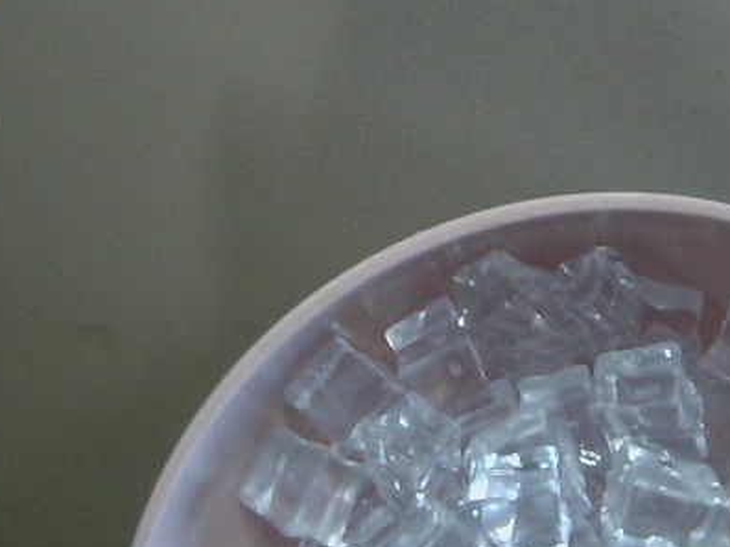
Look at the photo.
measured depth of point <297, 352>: 196 mm
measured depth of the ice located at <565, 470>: 209 mm
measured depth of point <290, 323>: 172 mm
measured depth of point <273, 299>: 270 mm
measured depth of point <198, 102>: 266 mm
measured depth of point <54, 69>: 267 mm
